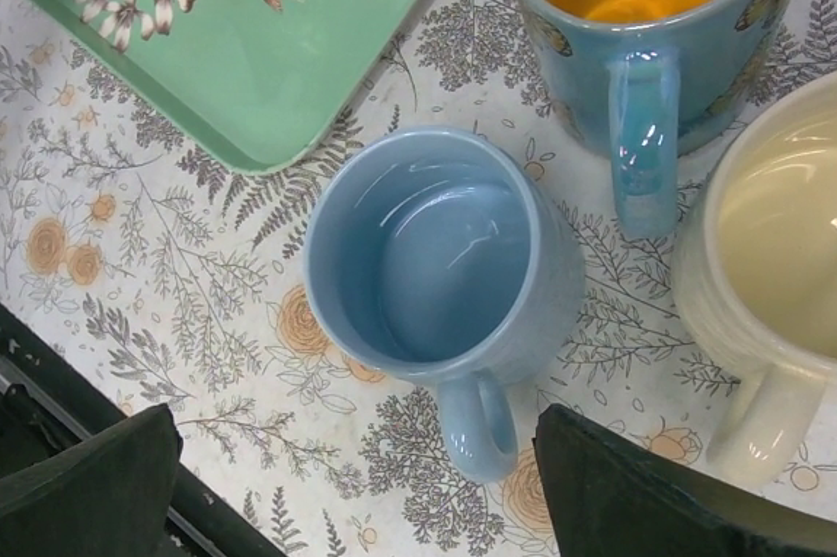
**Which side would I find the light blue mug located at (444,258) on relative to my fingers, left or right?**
right

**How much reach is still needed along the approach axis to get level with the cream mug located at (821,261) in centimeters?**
9.8

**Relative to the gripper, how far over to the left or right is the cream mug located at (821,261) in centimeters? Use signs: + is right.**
18.1

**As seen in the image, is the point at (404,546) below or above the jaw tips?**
below

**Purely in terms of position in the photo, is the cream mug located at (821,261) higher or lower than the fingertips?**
higher

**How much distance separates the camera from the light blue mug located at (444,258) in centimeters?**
30.3

